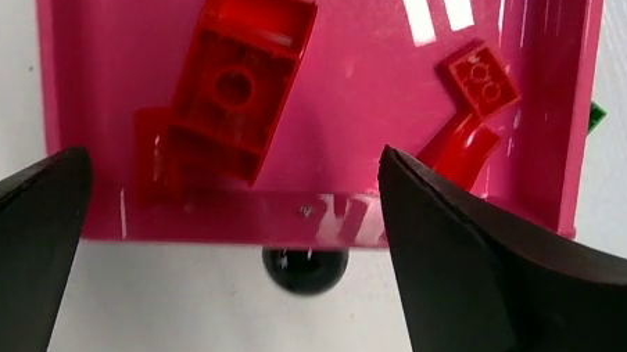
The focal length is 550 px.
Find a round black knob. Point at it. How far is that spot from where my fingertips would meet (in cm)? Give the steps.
Where the fingertips would meet: at (233, 160), depth ≈ 14.9 cm
Round black knob: at (304, 269), depth ≈ 18.4 cm
Ahead = object depth - fingertip depth = 18.4 - 14.9 = 3.5 cm
Right of the fingertips ≈ 2.2 cm
Down from the fingertips ≈ 4.1 cm
Total distance = √(ahead² + right² + down²) = √(3.5² + 2.2² + 4.1²) = 5.8 cm
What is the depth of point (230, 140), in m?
0.159
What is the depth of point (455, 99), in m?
0.193
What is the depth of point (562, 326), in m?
0.062
